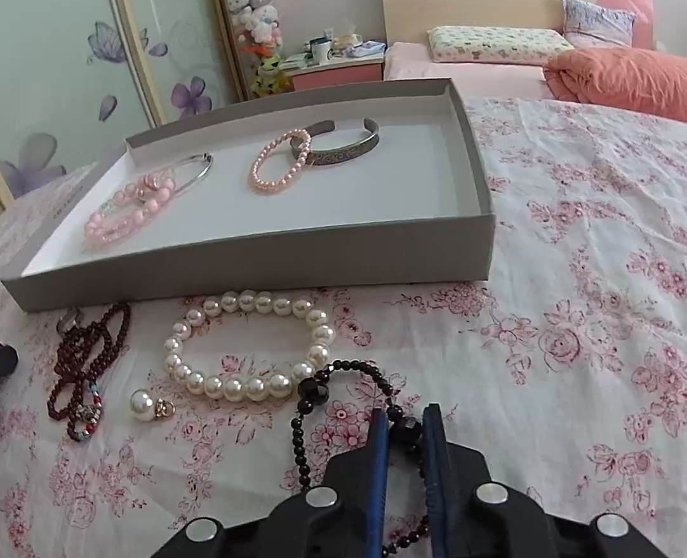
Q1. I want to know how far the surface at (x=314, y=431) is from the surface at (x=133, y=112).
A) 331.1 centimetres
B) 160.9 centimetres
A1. B

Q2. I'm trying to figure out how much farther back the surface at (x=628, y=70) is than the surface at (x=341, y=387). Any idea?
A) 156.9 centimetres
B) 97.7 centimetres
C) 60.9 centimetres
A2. C

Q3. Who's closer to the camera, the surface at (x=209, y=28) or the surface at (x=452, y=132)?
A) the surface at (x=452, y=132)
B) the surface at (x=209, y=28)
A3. A

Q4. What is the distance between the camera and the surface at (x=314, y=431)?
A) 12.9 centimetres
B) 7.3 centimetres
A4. A

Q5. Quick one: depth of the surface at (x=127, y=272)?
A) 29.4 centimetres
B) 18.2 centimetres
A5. B

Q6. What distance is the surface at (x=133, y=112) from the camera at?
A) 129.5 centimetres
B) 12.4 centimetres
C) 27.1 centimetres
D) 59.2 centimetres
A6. A

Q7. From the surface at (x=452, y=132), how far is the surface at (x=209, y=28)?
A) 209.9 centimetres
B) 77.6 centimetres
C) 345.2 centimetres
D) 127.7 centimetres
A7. A

